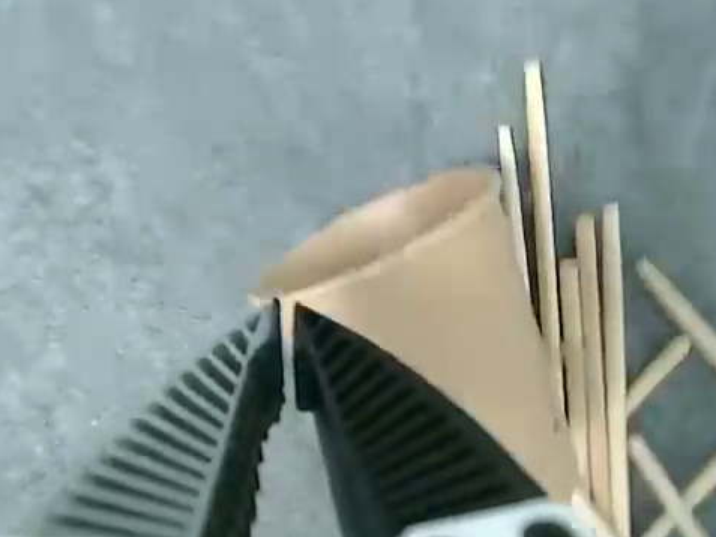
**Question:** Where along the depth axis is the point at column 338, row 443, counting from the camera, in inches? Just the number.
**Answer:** 3.9

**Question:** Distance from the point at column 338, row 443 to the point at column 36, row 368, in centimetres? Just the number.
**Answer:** 16.7

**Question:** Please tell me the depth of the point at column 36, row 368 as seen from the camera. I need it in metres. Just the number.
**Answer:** 0.229

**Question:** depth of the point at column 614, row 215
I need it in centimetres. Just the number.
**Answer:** 22.2

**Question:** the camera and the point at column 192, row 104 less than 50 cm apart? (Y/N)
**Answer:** Y

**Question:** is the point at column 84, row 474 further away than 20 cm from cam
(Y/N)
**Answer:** N

